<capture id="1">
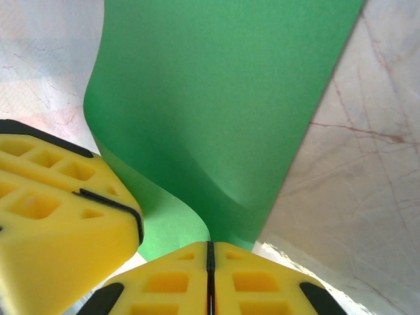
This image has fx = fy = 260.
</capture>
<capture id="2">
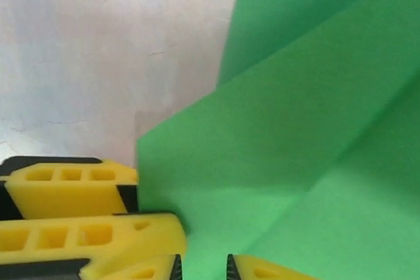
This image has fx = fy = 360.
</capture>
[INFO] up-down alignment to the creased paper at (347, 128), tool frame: Up by 0.029 meters.
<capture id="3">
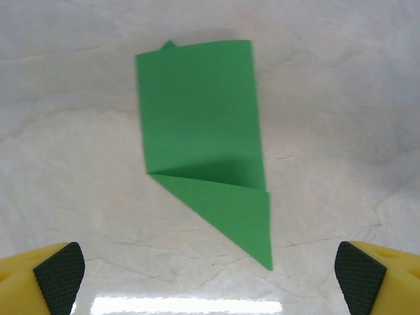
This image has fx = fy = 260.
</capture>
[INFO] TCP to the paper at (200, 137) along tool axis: 0.136 meters.
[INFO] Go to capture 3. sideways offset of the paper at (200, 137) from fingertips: Left by 0.005 meters.
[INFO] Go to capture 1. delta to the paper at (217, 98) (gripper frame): Right by 0.002 meters, up by 0.052 meters, forward by 0.020 meters.
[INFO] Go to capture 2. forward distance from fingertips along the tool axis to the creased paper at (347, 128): 0.027 meters.
